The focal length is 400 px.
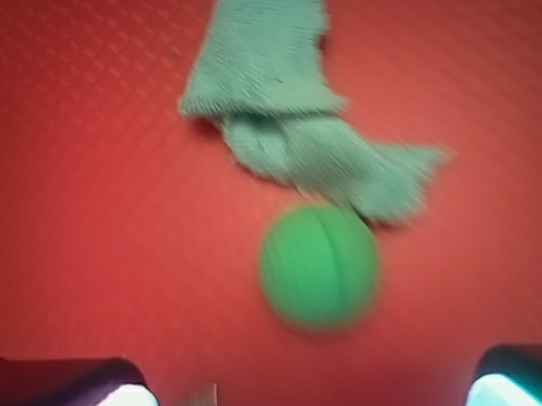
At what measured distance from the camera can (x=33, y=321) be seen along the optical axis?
175mm

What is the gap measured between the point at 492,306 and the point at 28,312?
200 millimetres

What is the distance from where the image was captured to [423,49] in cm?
17.0

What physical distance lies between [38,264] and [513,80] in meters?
0.22

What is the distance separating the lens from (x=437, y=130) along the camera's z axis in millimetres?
164

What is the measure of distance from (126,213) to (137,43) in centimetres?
7.8

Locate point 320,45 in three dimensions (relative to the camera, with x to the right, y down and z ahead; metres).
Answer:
(0.021, -0.068, 0.175)

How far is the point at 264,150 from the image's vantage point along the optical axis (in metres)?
0.17

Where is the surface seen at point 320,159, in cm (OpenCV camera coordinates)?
(2.0, -1.8, 16.2)

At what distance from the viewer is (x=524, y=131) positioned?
160 mm

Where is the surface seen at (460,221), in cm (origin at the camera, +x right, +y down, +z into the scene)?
(7.7, 0.7, 15.8)

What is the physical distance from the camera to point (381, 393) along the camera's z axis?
0.15 metres

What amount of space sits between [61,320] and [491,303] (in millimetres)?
184

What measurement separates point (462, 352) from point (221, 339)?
9.9 centimetres

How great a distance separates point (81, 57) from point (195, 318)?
13.1 centimetres

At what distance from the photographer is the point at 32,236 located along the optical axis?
7.14 inches

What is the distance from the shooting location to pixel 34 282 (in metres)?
0.18

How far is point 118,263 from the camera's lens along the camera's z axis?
0.574ft
